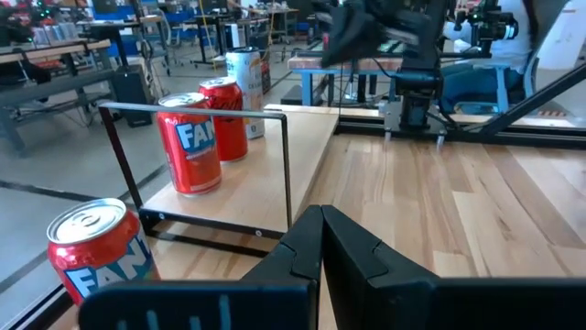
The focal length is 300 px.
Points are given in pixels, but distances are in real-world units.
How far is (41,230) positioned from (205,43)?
421.9cm

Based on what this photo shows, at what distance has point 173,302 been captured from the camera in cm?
3.5

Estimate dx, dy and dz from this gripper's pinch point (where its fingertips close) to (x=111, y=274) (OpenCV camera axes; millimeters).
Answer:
(-150, 62, 114)

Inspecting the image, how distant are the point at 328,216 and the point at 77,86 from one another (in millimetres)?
3995

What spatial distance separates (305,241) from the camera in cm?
7.5

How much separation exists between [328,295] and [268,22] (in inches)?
200.89

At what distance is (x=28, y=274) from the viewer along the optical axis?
1486 mm

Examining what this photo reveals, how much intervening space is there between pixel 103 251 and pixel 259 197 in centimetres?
19.5

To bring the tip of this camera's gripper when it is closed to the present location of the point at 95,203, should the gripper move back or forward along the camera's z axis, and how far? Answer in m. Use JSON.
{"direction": "forward", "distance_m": 0.140}

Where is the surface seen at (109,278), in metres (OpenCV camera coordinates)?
(-0.141, 0.084, 0.223)

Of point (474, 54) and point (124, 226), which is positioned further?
point (474, 54)

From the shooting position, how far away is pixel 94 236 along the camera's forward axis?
0.214 meters

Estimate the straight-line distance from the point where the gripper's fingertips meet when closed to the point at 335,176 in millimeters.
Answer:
410

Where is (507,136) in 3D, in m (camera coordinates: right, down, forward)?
(0.434, -0.064, 0.599)

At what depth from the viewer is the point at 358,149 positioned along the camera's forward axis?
60.5cm

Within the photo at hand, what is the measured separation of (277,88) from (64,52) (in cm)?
231.5

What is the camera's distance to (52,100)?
11.719ft

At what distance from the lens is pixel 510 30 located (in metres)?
1.359

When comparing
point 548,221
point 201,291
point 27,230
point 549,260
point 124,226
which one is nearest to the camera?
point 201,291

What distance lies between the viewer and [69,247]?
209 millimetres

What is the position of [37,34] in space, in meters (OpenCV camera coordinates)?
(-2.580, -1.335, 2.948)

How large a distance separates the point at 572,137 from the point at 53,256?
2.718ft

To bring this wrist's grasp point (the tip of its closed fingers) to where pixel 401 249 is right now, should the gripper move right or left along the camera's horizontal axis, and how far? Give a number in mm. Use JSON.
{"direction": "right", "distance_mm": 119}

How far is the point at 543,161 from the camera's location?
1.763ft

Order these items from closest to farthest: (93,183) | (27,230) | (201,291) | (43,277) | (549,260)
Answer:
1. (201,291)
2. (549,260)
3. (43,277)
4. (27,230)
5. (93,183)

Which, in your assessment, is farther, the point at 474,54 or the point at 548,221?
the point at 474,54

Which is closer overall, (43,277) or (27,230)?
(43,277)
